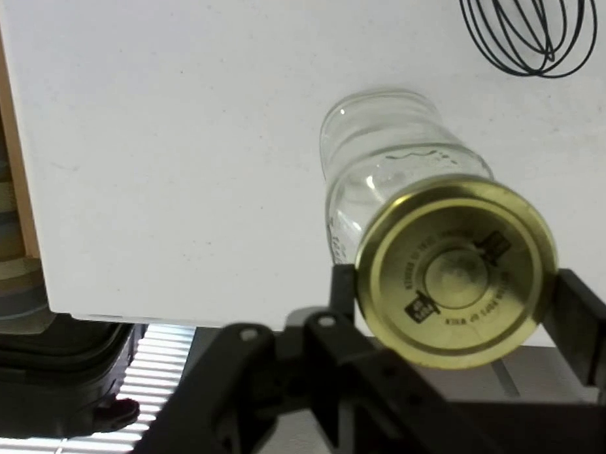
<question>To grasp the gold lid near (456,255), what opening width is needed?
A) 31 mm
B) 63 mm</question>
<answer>B</answer>
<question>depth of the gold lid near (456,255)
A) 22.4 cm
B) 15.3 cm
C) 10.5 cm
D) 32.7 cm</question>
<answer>B</answer>
